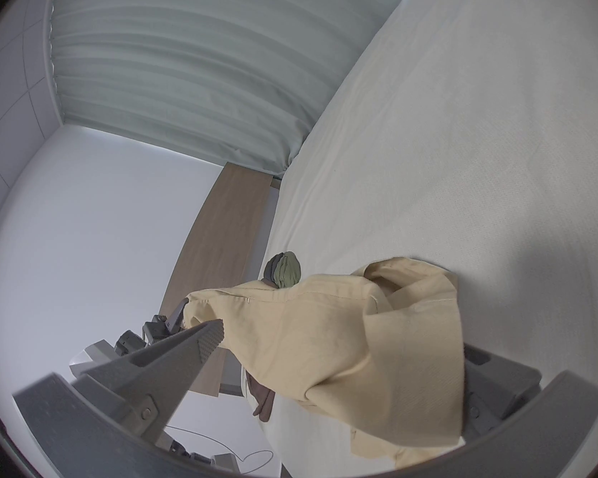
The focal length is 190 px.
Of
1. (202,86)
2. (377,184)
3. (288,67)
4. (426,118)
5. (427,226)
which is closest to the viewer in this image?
(427,226)

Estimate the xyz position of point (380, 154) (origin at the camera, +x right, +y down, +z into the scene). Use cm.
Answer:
(14.6, -15.0, 29.4)

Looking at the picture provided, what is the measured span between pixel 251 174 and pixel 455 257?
143.1 centimetres

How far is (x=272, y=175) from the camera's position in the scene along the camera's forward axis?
4.668 ft

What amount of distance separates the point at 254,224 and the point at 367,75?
102.0 cm

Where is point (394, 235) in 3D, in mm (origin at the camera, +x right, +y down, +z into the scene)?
(123, -3, 220)

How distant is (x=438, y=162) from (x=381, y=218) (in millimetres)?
110

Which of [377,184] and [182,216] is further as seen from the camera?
[182,216]

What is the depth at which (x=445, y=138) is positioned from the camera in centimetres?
16.6

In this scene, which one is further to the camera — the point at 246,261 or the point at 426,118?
the point at 246,261

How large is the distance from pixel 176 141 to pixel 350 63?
1.306 meters

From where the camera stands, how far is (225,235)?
1.110 metres

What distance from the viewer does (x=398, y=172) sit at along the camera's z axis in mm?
240

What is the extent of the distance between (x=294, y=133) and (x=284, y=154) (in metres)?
0.196

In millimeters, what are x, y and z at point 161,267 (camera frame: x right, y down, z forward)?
(-824, 179, 962)

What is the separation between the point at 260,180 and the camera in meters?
1.375

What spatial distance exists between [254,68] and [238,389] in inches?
66.95

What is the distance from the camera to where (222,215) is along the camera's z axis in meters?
1.156

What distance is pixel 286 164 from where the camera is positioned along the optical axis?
133.1 centimetres

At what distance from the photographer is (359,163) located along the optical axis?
0.361 metres

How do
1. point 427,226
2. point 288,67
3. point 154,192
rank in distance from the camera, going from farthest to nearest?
1. point 154,192
2. point 288,67
3. point 427,226

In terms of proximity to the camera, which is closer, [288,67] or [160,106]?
[288,67]

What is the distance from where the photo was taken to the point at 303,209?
64.9 cm
